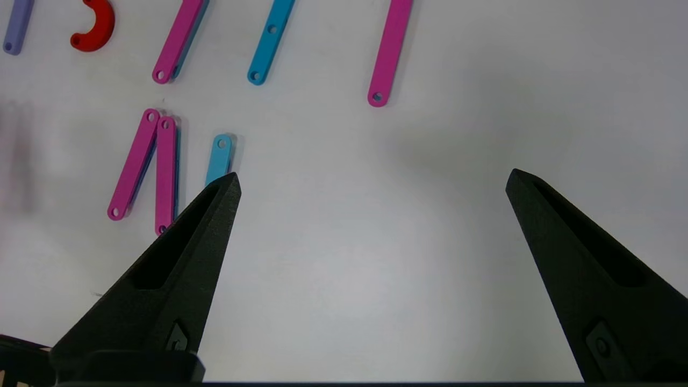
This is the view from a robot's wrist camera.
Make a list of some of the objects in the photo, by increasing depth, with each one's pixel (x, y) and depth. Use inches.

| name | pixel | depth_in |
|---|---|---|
| magenta plastic strip | [392, 40] | 12.9 |
| blue plastic strip | [277, 20] | 13.9 |
| blue plastic strip | [220, 157] | 14.1 |
| magenta plastic strip | [170, 69] | 14.5 |
| magenta plastic strip | [166, 184] | 14.6 |
| magenta plastic strip | [143, 143] | 14.8 |
| red curved plastic piece | [102, 29] | 15.4 |

